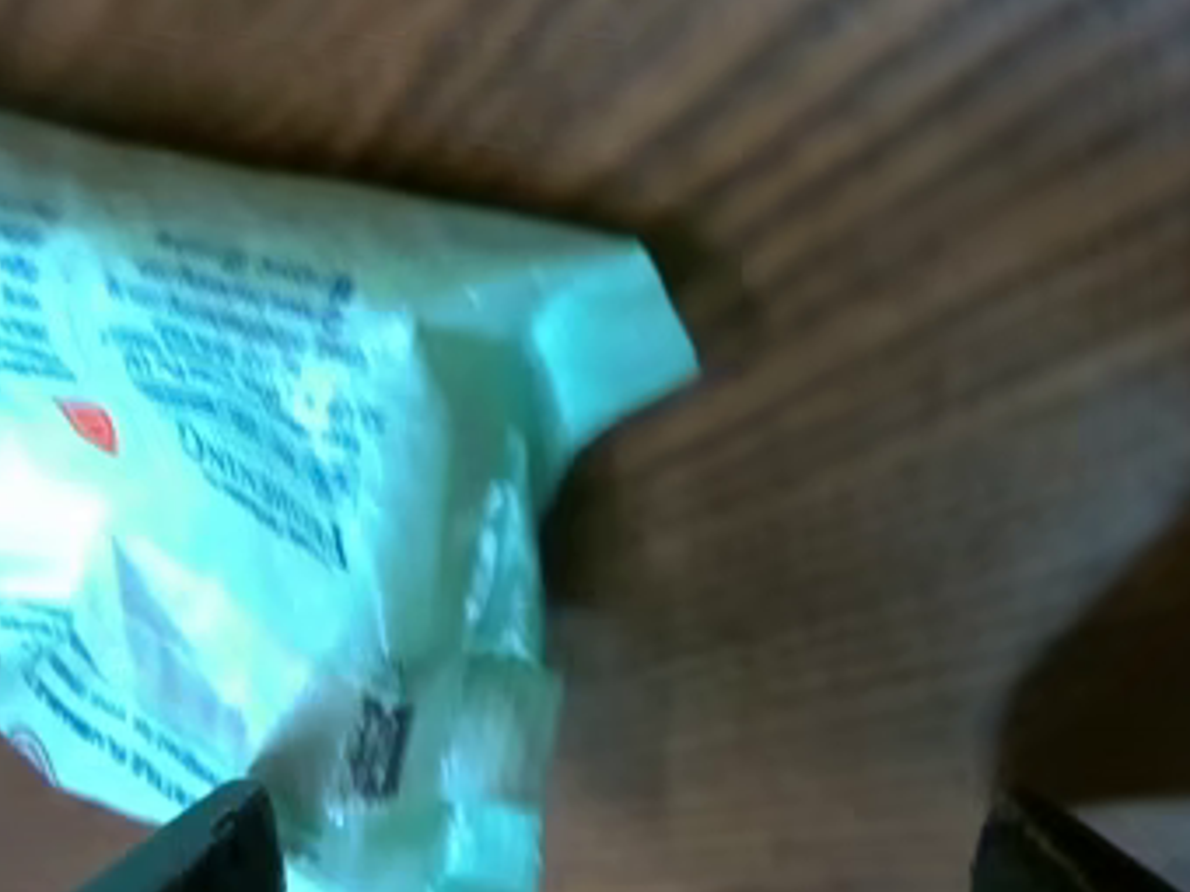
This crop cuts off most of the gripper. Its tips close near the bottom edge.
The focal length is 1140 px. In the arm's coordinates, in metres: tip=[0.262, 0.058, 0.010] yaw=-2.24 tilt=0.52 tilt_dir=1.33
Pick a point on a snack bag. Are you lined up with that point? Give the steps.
Snack bag: at (120, 404)
Spot straight below the gripper: (722, 673)
Error right in the image: about -0.042 m
Error up in the image: about 0.034 m
Image right, in the arm's axes = (cos(yaw), sin(yaw)) = (cos(-2.24), sin(-2.24)) = (-0.620, -0.784)
Image up, in the arm's axes = (-sin(yaw), cos(yaw)) = (0.784, -0.620)
Move = error right * image right + error up * image up = -0.042 * (-0.620, -0.784) + 0.034 * (0.784, -0.620) = (0.053, 0.012) m
Target = tip + move = (0.262, 0.058) + (0.053, 0.012) = (0.315, 0.070) m
Distance to move = sqrt(0.053^2 + 0.012^2) = 0.054 m
Lined up (within 0.02 m)? 0.054 >= 0.02, so no
